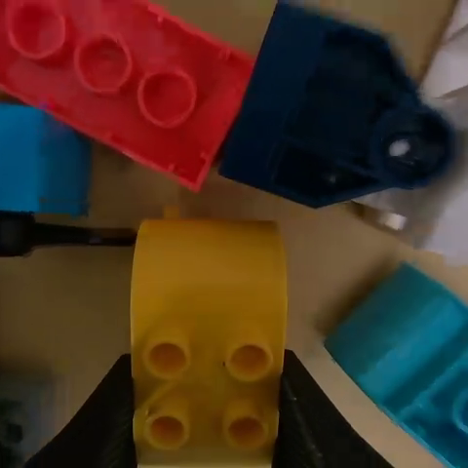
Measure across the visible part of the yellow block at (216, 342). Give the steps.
Physical span ≈ 3.1 cm
Endpoints: (131, 341), (283, 343)
Span in the image = √((283 − 131)² + (343 − 341)²) = 152 px
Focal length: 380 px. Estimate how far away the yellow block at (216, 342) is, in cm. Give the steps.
Distance from the camera = focal length × physical span / span in the image = 380 × 3.1 / 152 = 7.8 cm
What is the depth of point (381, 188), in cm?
6.9
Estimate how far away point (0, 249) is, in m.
0.082
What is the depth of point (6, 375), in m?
0.112
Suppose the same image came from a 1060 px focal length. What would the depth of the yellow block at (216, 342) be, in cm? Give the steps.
Distance from the camera = focal length × physical span / span in the image = 1060 × 3.1 / 152 = 21.6 cm
